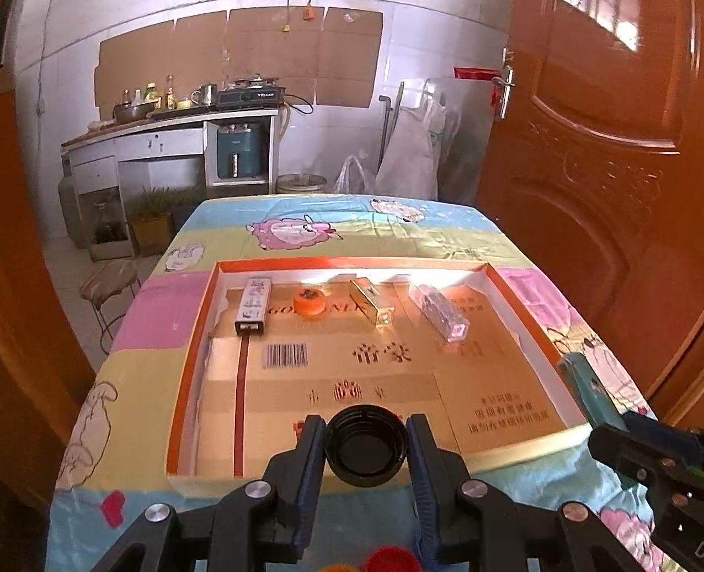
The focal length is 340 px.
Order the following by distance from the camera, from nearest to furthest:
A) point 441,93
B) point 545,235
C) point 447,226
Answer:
point 447,226 < point 545,235 < point 441,93

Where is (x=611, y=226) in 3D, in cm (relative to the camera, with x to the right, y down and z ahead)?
(52.3, -14.5, 54.0)

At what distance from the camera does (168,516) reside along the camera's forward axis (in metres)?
0.058

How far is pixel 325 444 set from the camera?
10.8 centimetres

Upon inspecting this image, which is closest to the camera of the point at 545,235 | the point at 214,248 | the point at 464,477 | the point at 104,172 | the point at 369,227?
the point at 464,477

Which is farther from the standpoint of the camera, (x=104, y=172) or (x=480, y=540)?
(x=104, y=172)

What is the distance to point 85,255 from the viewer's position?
168.0 centimetres

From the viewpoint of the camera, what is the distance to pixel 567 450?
201mm

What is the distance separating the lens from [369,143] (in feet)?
6.440

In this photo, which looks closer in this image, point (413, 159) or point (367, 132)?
point (413, 159)

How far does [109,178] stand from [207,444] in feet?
5.981

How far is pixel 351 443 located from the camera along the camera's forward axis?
114 mm

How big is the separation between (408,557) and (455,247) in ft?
1.357

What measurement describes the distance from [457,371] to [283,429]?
5.77 inches

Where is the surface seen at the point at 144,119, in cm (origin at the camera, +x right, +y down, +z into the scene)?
(-101.7, -86.5, 130.0)

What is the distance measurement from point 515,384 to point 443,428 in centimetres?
8.7

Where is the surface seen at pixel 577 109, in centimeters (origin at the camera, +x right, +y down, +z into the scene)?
(51.1, -44.2, 58.7)

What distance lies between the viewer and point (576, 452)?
0.657 feet

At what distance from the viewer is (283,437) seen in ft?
0.666

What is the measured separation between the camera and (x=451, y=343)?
0.291 meters

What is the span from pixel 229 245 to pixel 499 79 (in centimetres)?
92.6

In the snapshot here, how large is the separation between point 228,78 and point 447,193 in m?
1.430
